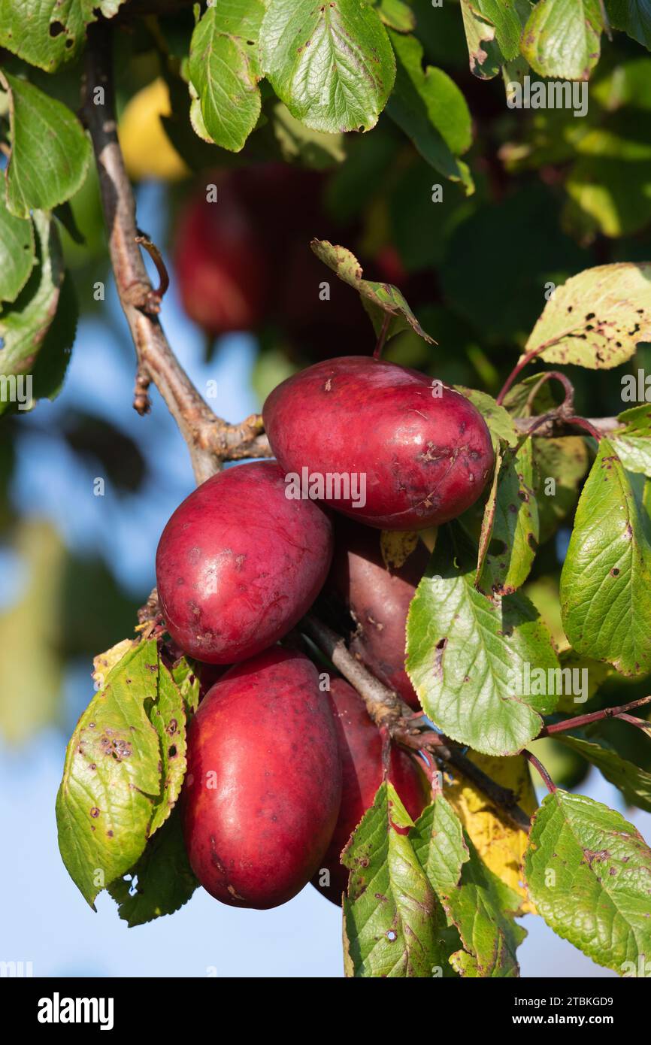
1. Hey, how wide's the plum @ (260, 781)?
3.1 centimetres.
2. open gripper how much for the green leaf @ (113, 776)?
2.3 centimetres.
3. How far off is the yellow leaf @ (493, 825) from whoever took this picture?
36.4 centimetres.
4. What's the overall length of the cluster of plums?
11.5 centimetres.
